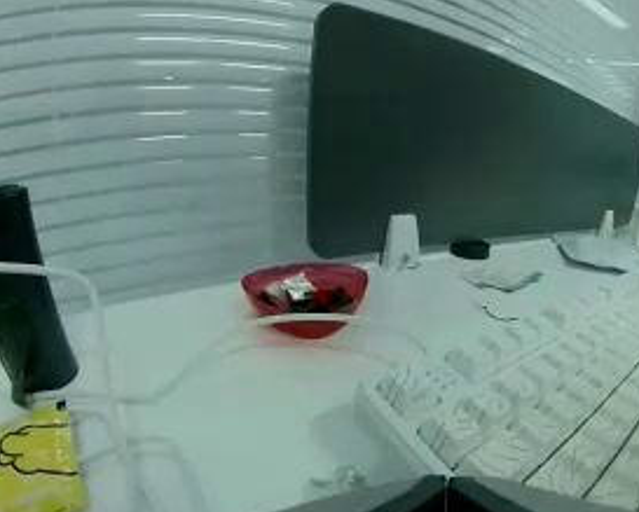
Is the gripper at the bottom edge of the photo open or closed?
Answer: It looks closed.
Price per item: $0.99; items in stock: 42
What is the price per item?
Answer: $0.99
Need depth of the surface at (237,19) from the camera. Report lengths in cm. A rough figure will do. Leave out the unit.
Answer: 33
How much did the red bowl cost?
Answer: Can't tell from the photo.
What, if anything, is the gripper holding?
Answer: The gripper doesn't appear to be holding anything.
is the surface at (544,272) nearer to camera compared to the keyboard at (574,396)
Yes or no?
Answer: no
